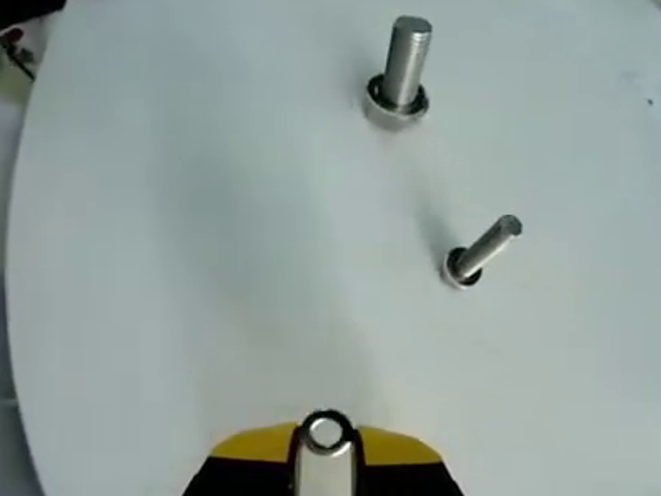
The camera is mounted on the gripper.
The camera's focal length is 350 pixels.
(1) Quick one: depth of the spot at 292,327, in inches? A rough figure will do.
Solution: roughly 6 in
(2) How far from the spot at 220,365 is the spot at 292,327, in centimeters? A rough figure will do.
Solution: roughly 4 cm
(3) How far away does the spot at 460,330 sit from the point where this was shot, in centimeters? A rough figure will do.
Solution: roughly 16 cm
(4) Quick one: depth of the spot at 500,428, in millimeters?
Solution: roughly 139 mm
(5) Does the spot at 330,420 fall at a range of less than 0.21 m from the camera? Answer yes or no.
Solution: yes
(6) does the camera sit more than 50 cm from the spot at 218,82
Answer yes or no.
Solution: no
